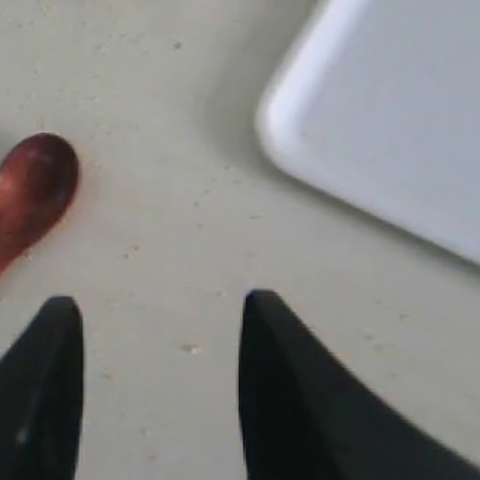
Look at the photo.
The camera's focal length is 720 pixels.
Looking at the image, how far left or right of the fingertips is the wooden spoon at (34, 186)? Round it.
Answer:
Left: 6 cm.
How far ahead, along the approach direction, is the wooden spoon at (34, 186) from the gripper fingers? Round it.
Answer:
About 21 cm.
